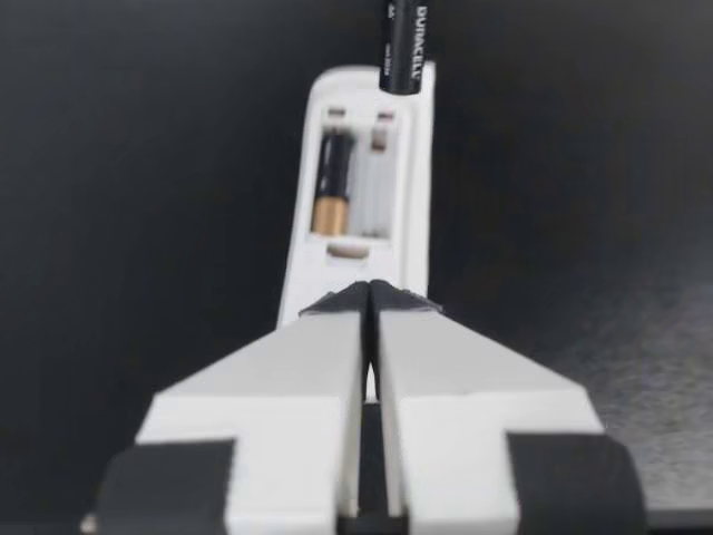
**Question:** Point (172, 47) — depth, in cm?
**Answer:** roughly 31.8 cm

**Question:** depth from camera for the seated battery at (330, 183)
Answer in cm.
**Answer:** roughly 28.6 cm

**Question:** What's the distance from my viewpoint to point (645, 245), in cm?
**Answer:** roughly 28.6 cm

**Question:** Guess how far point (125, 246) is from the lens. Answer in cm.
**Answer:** roughly 28.1 cm

